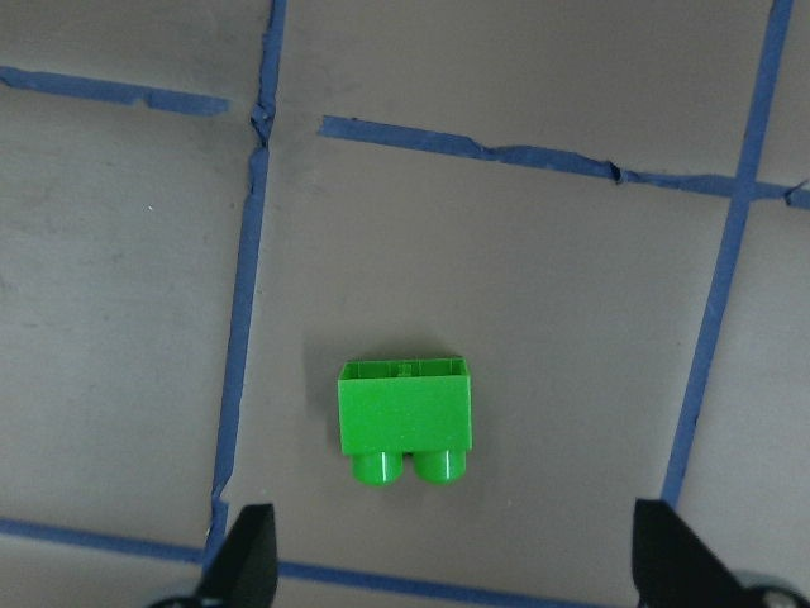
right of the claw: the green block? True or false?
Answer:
false
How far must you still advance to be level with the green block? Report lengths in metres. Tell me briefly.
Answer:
0.117m forward.
